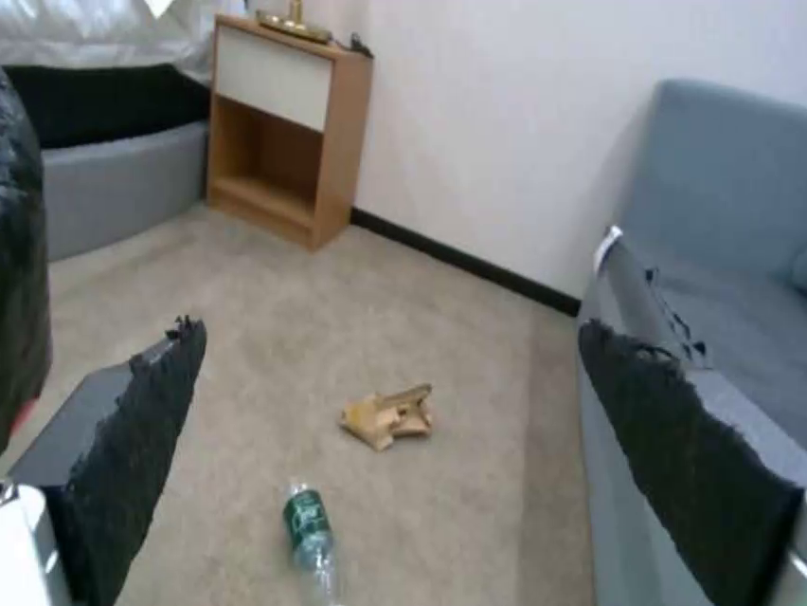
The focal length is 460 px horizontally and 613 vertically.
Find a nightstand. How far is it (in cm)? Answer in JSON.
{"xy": [286, 137], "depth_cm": 167.0}
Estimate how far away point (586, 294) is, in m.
1.422
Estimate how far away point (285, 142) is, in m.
1.675
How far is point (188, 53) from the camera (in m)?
1.262
